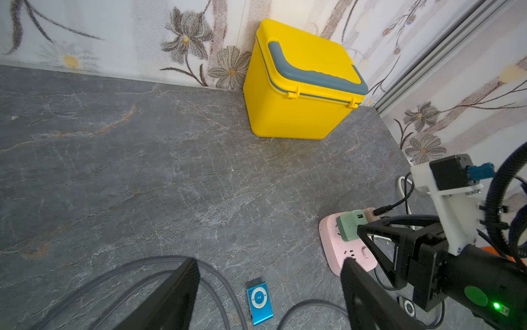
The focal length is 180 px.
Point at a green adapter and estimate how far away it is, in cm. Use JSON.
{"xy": [354, 218], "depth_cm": 30.6}
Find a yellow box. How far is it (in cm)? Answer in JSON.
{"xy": [302, 92], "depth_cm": 30.9}
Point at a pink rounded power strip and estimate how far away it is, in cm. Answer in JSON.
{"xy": [339, 249], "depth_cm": 31.6}
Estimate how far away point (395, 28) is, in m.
0.496
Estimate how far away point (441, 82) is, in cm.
59.5
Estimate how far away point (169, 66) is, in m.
0.385
